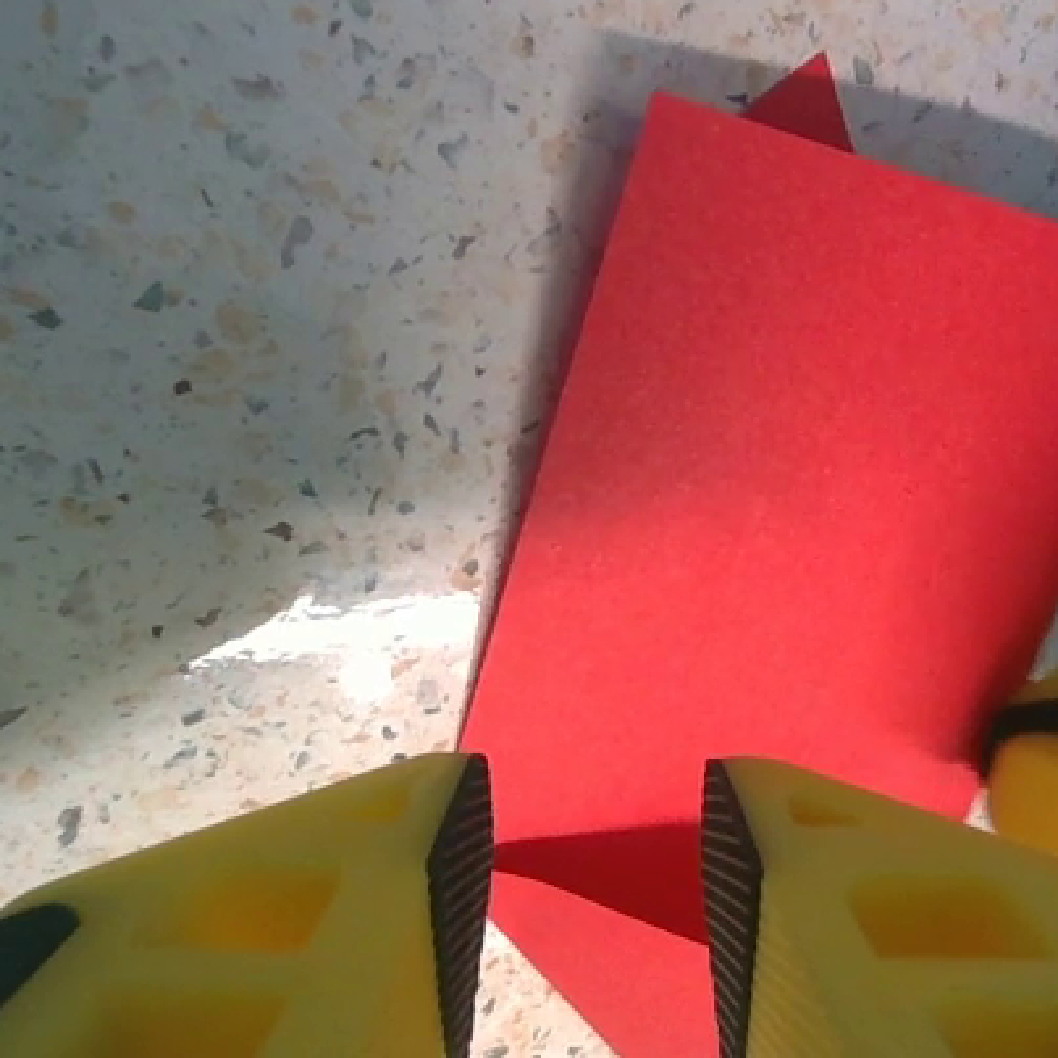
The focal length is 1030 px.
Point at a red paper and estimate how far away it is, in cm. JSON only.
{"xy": [859, 381], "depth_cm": 12.8}
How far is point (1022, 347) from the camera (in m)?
0.14
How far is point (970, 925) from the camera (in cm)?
6.8
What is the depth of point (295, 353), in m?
0.10
